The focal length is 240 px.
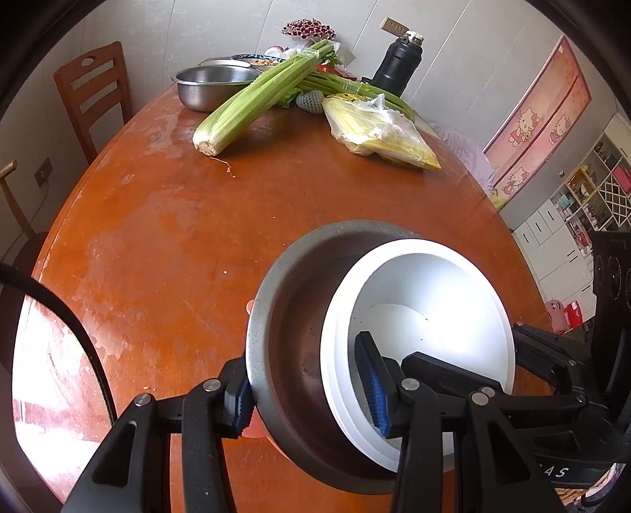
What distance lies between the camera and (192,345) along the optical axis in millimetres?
148

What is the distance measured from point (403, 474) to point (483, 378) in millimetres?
71

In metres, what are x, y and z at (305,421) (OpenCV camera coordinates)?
(-0.003, 0.063, 0.091)

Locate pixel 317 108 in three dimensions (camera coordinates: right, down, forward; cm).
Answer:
(0.8, -32.0, 38.4)

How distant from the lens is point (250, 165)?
261mm

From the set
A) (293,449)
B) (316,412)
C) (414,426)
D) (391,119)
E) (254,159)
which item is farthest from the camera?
(391,119)

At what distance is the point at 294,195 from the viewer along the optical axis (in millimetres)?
253

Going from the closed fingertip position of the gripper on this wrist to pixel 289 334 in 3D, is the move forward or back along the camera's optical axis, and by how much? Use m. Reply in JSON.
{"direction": "back", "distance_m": 0.018}

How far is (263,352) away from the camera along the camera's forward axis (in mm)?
89

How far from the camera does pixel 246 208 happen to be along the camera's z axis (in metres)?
0.224

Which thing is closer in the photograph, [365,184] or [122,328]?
[122,328]

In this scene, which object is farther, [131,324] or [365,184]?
[365,184]

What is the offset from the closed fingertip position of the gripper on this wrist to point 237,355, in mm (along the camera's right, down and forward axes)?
(-52, 20, 25)

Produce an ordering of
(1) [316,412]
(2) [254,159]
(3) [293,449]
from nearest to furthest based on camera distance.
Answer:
(3) [293,449] → (1) [316,412] → (2) [254,159]

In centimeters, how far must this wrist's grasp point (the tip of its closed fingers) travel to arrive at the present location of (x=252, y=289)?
7.5

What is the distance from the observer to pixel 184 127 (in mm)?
273

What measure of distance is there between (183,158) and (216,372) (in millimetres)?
245

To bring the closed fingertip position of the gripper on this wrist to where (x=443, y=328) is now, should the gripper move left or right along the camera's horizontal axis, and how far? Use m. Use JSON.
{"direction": "right", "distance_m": 0.080}

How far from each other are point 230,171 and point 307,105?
0.865 ft

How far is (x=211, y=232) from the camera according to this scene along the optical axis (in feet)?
0.650

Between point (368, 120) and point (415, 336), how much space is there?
0.335 m

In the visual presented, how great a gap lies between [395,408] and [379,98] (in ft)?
1.459

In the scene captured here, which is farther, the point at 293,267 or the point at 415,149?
the point at 415,149

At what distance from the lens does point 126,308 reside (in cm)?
14.1

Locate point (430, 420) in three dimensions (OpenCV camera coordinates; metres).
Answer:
(0.035, 0.044, 0.057)

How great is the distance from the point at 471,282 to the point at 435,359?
0.148 ft

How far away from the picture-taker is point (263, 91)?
23.7cm
